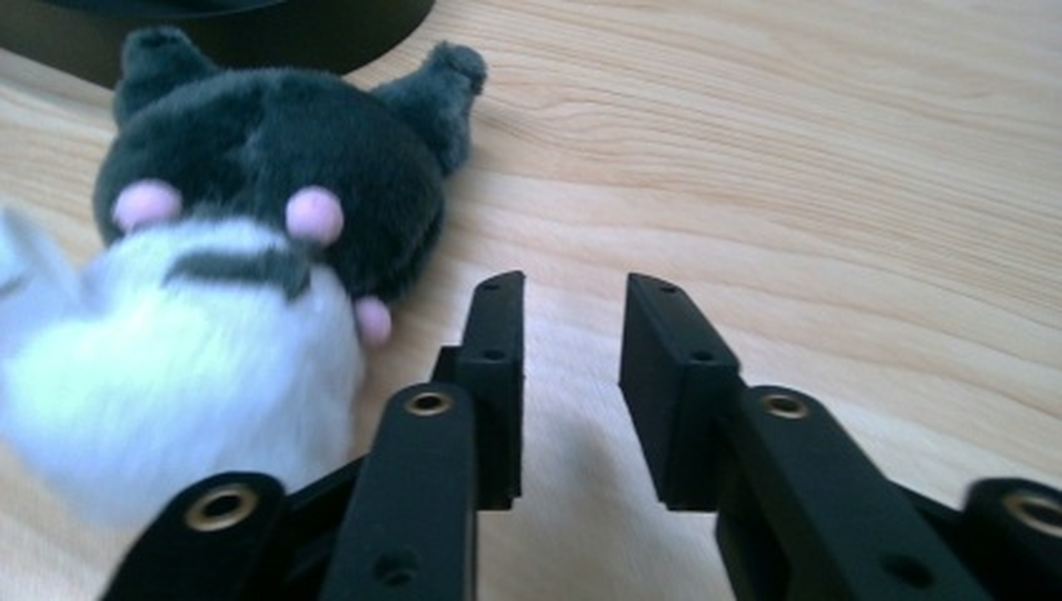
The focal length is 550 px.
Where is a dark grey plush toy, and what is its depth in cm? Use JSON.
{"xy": [294, 151], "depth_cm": 10.6}
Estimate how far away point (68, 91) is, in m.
0.184
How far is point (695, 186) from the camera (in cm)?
16.6
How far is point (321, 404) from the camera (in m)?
0.088
